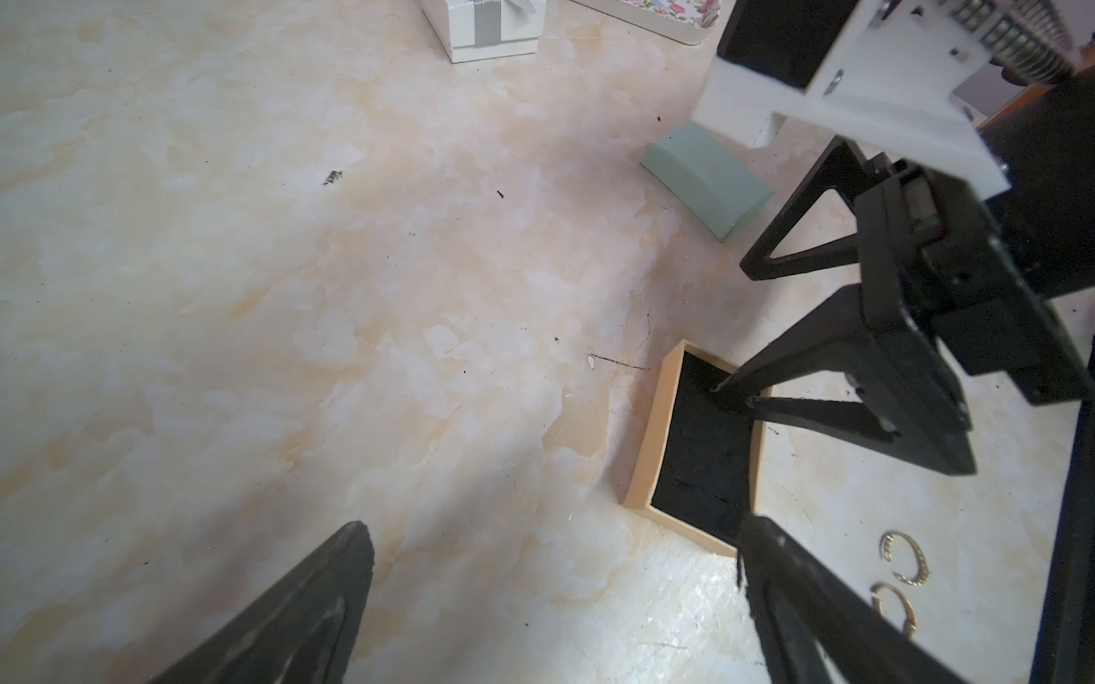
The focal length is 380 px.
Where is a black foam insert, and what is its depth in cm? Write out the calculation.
Position in the image: (701, 492)
Endpoints: (667, 438), (749, 457)
Apparent span = sqrt((749 - 667)^2 + (457 - 438)^2) = 84 px
Real span ≈ 3.8 cm
Distance = focal length * real span / apparent span = 380 * 3.8 / 84 = 17.2 cm
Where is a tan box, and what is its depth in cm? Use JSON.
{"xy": [652, 452], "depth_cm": 17.4}
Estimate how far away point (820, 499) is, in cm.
19.5
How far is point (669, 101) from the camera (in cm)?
31.9
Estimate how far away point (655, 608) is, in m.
0.162
